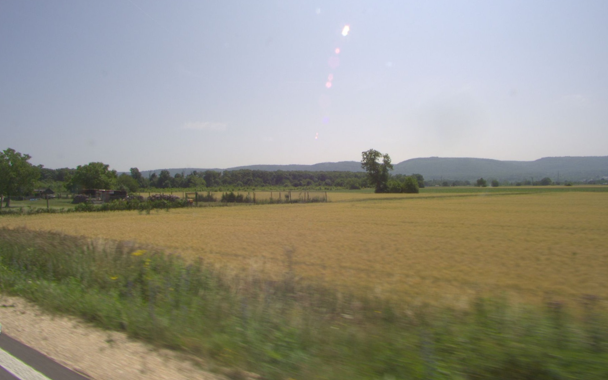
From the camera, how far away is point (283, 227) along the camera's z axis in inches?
707

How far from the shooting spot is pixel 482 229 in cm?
1623

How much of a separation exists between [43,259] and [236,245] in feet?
18.5

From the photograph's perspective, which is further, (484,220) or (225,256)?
(484,220)

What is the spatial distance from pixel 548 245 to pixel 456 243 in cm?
277

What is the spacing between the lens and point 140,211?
3172 centimetres

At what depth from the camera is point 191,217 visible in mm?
26309

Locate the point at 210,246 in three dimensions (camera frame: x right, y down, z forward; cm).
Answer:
(-328, 189, 1172)

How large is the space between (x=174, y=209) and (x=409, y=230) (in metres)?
22.9

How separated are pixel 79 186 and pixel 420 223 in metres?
71.7

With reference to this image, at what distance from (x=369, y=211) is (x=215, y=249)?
19.0 m

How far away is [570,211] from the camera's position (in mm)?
26086

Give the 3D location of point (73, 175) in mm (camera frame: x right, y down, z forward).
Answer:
(-47830, -2770, 69067)

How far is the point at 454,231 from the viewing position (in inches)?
600

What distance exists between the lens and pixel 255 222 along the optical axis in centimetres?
2051

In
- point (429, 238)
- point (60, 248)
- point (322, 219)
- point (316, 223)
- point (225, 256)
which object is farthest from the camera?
point (322, 219)

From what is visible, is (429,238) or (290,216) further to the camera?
(290,216)

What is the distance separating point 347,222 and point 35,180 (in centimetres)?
5358

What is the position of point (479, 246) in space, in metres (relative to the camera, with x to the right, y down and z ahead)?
(5.80, 1.80, 11.21)

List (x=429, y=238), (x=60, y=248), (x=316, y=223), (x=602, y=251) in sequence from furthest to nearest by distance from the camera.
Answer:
(x=316, y=223) → (x=429, y=238) → (x=602, y=251) → (x=60, y=248)

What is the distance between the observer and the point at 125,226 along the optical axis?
735 inches

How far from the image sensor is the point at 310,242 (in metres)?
12.6

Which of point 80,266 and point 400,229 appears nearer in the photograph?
point 80,266
